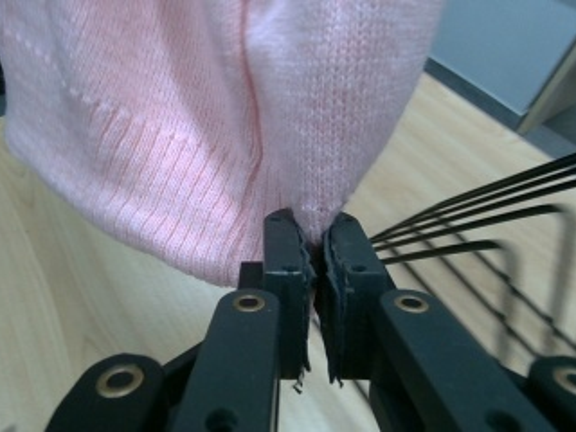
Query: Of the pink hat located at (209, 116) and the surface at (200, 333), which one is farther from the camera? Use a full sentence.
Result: Between the surface at (200, 333) and the pink hat located at (209, 116), the object deeper in the scene is the surface at (200, 333).
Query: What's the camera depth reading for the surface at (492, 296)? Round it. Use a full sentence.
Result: The surface at (492, 296) is at a depth of 32 cm.
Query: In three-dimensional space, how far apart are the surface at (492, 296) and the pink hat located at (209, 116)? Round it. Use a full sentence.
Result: The distance of the surface at (492, 296) from the pink hat located at (209, 116) is about 28 cm.
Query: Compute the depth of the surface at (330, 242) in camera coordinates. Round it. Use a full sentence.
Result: The distance between the camera and the surface at (330, 242) comes out to 10 cm.
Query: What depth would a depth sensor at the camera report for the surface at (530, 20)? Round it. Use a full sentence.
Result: The surface at (530, 20) is at a depth of 121 cm.
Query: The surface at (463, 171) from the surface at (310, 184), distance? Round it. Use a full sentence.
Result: The surface at (463, 171) and the surface at (310, 184) are 35 cm apart.
